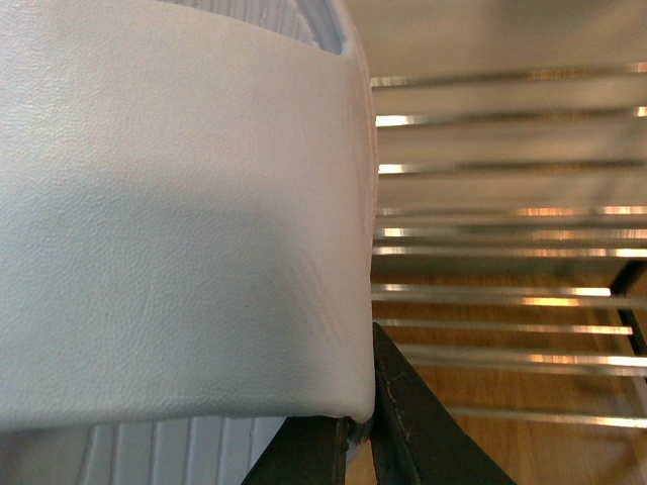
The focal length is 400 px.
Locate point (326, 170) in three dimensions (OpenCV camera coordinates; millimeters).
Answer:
(0, -14, 74)

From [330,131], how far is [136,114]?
0.03m

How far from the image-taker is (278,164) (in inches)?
2.68

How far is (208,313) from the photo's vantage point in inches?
2.38

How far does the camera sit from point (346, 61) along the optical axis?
85mm

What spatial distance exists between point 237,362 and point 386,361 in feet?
0.10

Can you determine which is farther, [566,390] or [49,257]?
[566,390]

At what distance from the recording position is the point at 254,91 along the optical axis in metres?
0.07

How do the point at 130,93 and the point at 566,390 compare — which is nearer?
the point at 130,93

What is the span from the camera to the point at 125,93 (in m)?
0.06

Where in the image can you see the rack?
(504,297)

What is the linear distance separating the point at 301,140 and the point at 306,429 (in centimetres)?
4.8

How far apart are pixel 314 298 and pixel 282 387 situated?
1.5cm

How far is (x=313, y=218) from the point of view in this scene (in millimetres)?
70

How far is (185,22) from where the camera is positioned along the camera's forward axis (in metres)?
0.07

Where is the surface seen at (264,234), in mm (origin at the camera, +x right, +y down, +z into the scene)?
(-10, -2, 65)

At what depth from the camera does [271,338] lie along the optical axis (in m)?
0.06
